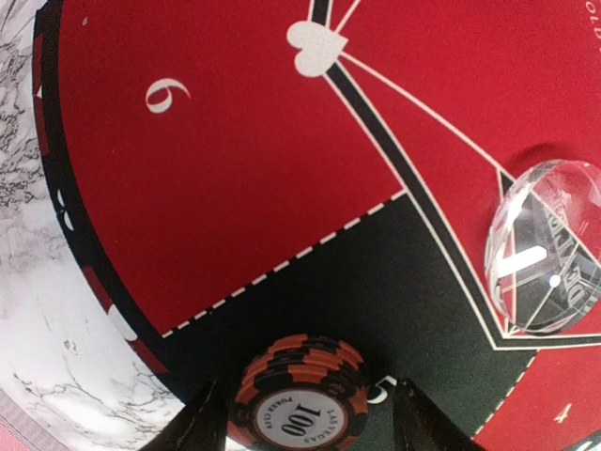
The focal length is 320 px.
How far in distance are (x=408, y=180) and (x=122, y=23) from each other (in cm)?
9.8

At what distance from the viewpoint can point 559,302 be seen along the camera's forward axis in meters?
0.085

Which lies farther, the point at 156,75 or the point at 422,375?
the point at 422,375

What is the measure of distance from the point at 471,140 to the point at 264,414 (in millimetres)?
98

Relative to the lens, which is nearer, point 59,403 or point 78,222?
point 78,222

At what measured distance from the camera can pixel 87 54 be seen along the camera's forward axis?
0.073 metres

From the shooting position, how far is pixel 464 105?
0.077m

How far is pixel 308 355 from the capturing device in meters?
0.084

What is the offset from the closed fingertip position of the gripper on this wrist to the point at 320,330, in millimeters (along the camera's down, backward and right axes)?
(-23, 0, 3)

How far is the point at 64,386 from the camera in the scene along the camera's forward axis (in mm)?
106

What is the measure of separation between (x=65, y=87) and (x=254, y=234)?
0.080m

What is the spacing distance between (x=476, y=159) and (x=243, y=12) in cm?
7.7

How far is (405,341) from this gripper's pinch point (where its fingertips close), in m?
0.036

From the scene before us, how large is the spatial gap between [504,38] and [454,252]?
69 mm

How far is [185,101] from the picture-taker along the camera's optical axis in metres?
0.078

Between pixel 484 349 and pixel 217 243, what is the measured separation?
0.097 m

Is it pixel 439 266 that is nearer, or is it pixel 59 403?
pixel 439 266

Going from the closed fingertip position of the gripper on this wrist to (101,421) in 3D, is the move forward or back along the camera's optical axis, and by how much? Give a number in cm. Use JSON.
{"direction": "forward", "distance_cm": 1.7}

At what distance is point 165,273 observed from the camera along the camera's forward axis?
89 millimetres

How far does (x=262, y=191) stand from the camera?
0.083 m

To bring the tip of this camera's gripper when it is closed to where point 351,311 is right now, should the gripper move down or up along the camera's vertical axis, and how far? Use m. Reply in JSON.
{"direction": "up", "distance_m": 0.030}

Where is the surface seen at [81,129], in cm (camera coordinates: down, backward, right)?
(-3.2, -7.8, -7.0)

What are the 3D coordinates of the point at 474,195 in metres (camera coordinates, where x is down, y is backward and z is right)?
(-0.011, -0.083, 0.049)

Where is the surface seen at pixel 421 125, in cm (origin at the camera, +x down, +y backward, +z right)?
(-2.9, -7.9, 3.1)

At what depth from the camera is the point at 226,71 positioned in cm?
7.6
